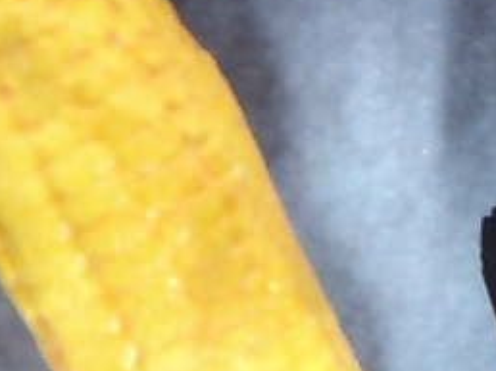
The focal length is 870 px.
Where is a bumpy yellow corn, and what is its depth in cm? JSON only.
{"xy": [89, 131], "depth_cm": 10.1}
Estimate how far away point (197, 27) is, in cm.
13.9
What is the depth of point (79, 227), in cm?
10.2
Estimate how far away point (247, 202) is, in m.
0.108
